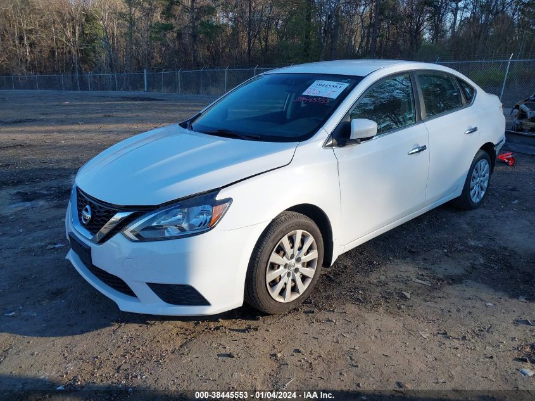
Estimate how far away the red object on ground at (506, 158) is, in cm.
745.7
